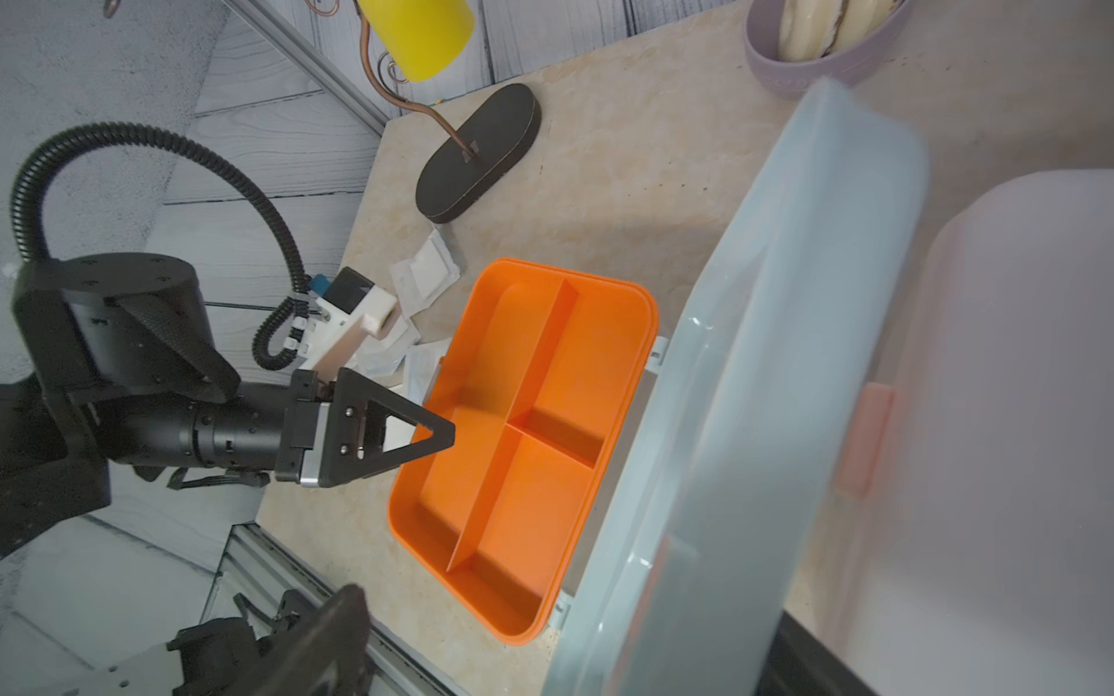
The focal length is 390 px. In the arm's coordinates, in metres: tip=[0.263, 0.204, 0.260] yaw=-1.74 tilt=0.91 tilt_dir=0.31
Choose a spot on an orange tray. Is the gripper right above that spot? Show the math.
Orange tray: pixel (489, 508)
Where the gripper would land: (717, 532)
Error right in the image ≈ -0.144 m
Error up in the image ≈ 0.014 m
Image right, in the arm's axes = (cos(yaw), sin(yaw)) = (cos(-1.74), sin(-1.74)) = (-0.168, -0.986)
Image up, in the arm's axes = (-sin(yaw), cos(yaw)) = (0.986, -0.168)
Move = error right × image right + error up × image up = -0.144 × (-0.168, -0.986) + 0.014 × (0.986, -0.168) = (0.038, 0.140) m
Goal = tip + move = (0.263, 0.204) + (0.038, 0.140) = (0.301, 0.344) m
Distance to move = √(0.038² + 0.140²) = 0.145 m
Lined up (within 0.02 m)? 0.145 ≥ 0.02, so no
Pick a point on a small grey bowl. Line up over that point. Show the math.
Small grey bowl: pixel (787, 78)
Where the gripper would land: (717, 532)
Error right in the image ≈ 0.095 m
Error up in the image ≈ 0.317 m
Image right, in the arm's axes = (cos(yaw), sin(yaw)) = (cos(-1.74), sin(-1.74)) = (-0.168, -0.986)
Image up, in the arm's axes = (-sin(yaw), cos(yaw)) = (0.986, -0.168)
Move = error right × image right + error up × image up = 0.095 × (-0.168, -0.986) + 0.317 × (0.986, -0.168) = (0.297, -0.147) m
Goal = tip + move = (0.263, 0.204) + (0.297, -0.147) = (0.560, 0.057) m
Distance to move = √(0.297² + (-0.147)²) = 0.331 m
Lined up before moving (within 0.02 m)? 0.331 ≥ 0.02, so no
